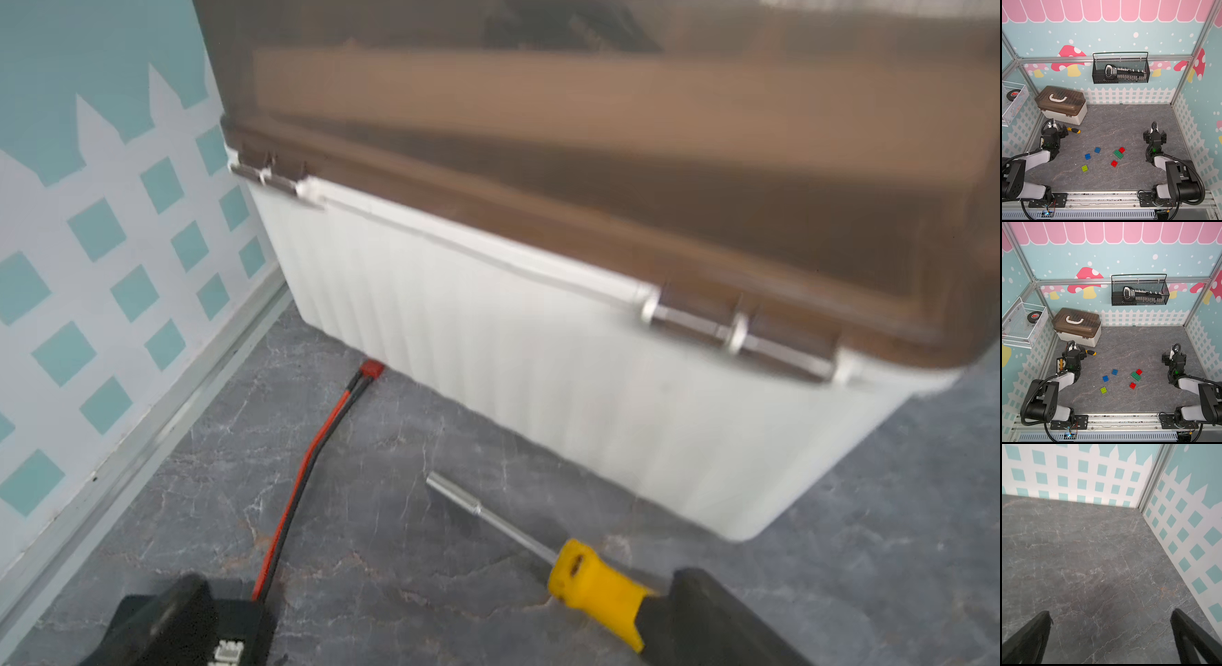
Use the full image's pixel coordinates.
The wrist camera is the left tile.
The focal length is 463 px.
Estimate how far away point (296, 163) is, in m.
0.227
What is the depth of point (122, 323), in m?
0.331
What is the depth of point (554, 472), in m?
0.258
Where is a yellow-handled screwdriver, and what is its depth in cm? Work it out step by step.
Pixel: (595, 581)
Edges: (426, 476), (636, 615)
Apparent span = √((636 - 426)² + (615 - 476)²) = 252 px
Actual span ≈ 11.5 cm
Depth = focal length × actual span / apparent span = 463 × 11.5 / 252 = 21.1 cm
